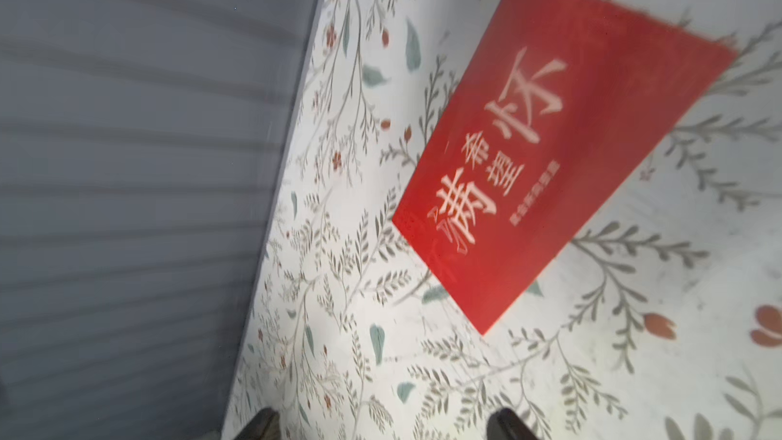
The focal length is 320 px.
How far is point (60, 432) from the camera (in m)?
0.49
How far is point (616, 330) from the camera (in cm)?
13.0
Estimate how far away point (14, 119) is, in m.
0.24
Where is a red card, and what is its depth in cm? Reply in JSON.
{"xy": [581, 80], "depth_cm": 12.8}
